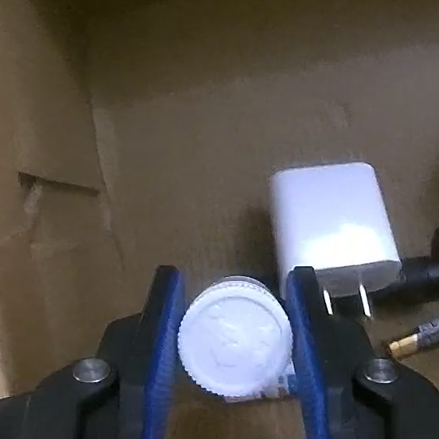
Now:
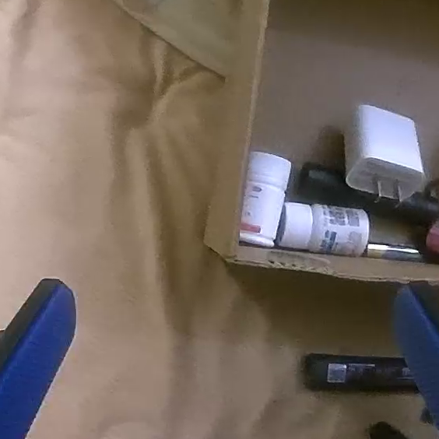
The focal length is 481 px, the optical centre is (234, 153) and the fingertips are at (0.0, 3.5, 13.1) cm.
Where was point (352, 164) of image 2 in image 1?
[281, 278]
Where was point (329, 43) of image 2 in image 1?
[212, 88]
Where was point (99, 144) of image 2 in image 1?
out of view
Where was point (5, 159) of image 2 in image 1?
out of view
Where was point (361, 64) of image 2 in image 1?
[270, 98]
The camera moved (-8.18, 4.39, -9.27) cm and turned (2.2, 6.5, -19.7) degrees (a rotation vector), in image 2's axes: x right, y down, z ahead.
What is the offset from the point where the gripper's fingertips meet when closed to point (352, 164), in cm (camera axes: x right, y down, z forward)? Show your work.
In image 1: (281, 278)
Lens distortion: small
With the camera's turn undone = (281, 278) rotated by (-2.2, -6.5, 19.7) degrees = (179, 297)
Shift in x = 179 - 352 = -173 px
Pixels from centre = 179 - 234 = -55 px
Depth = (focal length × move right - pixels from centre × move ahead) / shift = (481 × (-8.18) - (-55) × (-9.27)) / (-173) = (-3934.58 - 509.85) / (-173) = -4444.43 / (-173) = 25.7 cm
Right of the camera = (x - centre x) × depth / focal length = (352 - 234) × 25.7 / 481 = 6.3 cm
Down from the camera = (y - centre y) × depth / focal length = (164 - 153) × 25.7 / 481 = 0.6 cm
From the fingertips = (right, down, depth) - fingertips = (6.3, 0.6, 25.7) - (0.0, 3.5, 13.1) = (6.3, -2.9, 12.6) cm
Would closing now pinch that exact spot? no
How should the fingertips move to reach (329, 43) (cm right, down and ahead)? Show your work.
In image 1: (212, 88)
Lens distortion: small
With the camera's turn undone = (212, 88) rotated by (-2.2, -6.5, 19.7) degrees = (178, 93)
Shift in x = 178 - 329 = -151 px
Pixels from centre = 178 - 234 = -56 px
Depth = (focal length × move right - pixels from centre × move ahead) / shift = (481 × (-8.18) - (-56) × (-9.27)) / (-151) = (-3934.58 - 519.12) / (-151) = -4453.7 / (-151) = 29.5 cm
Right of the camera ≈ 6.0 cm
Down from the camera ≈ -6.9 cm
From the fingertips = (right, down, depth) - fingertips = (6.0, -6.9, 29.5) - (0.0, 3.5, 13.1) = (6.0, -10.4, 16.4) cm
Would closing now pinch that exact spot? no
